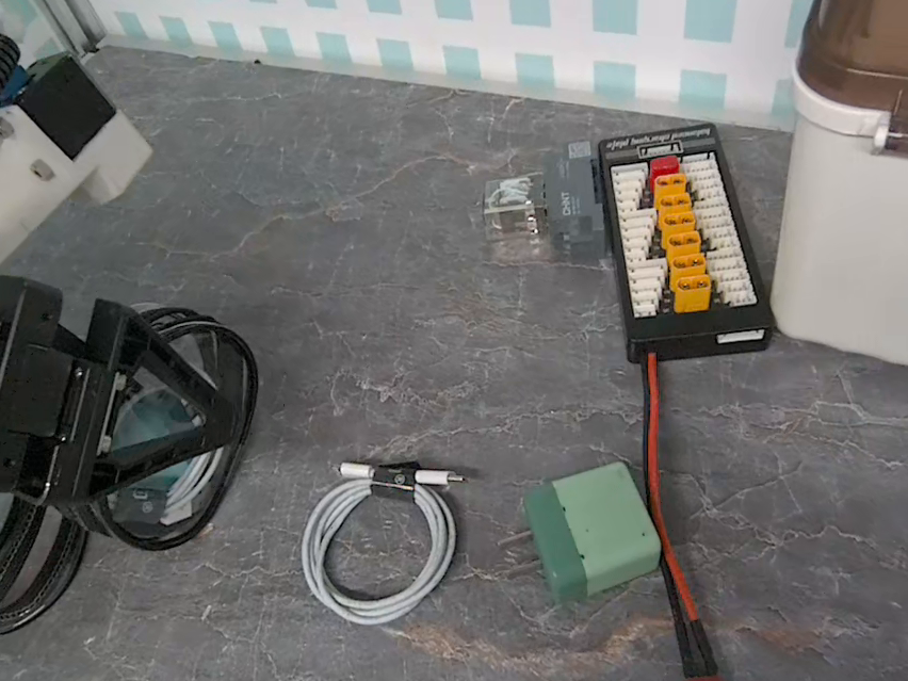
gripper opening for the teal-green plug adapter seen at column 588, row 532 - 4.7 centimeters.
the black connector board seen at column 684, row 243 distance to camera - 36.1 centimeters.
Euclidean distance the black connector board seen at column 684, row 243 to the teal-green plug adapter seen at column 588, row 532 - 15.5 centimeters.
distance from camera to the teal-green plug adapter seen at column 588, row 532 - 28.6 centimeters.
